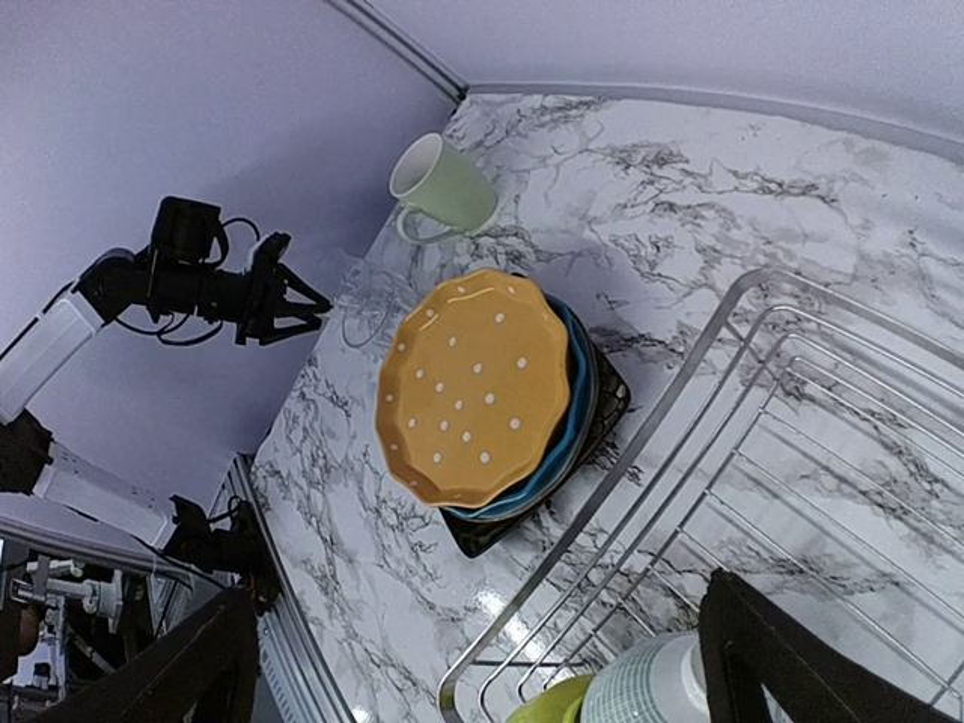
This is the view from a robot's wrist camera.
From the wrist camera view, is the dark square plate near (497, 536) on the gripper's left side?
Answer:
No
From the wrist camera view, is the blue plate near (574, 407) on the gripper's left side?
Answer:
No
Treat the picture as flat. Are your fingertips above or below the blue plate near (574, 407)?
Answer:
Below
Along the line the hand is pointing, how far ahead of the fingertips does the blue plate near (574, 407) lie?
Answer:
23.7 centimetres
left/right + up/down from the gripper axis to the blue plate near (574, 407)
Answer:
7.0 centimetres right, 9.9 centimetres down
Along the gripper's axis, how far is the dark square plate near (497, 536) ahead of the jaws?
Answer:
22.2 centimetres
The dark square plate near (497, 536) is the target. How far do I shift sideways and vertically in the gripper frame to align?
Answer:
1.9 centimetres right, 20.8 centimetres down
